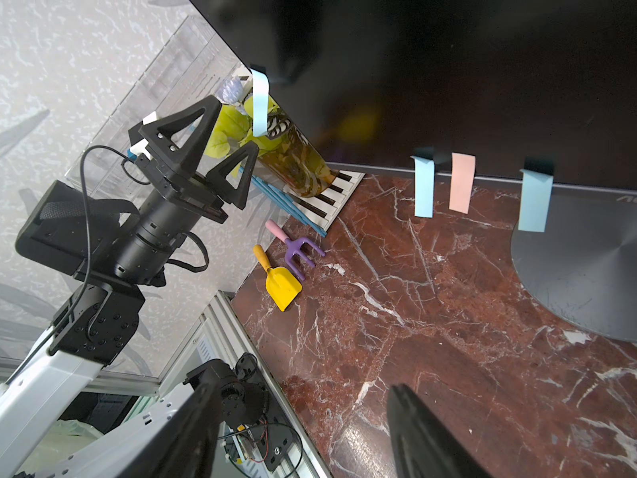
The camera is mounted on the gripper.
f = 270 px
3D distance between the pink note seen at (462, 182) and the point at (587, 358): 23.5 centimeters.
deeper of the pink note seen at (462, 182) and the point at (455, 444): The pink note seen at (462, 182).
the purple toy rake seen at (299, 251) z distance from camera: 59.9 centimeters.
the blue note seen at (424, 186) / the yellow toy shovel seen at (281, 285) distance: 37.7 centimeters.
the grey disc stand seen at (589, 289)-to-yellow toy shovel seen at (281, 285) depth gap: 25.6 centimeters.
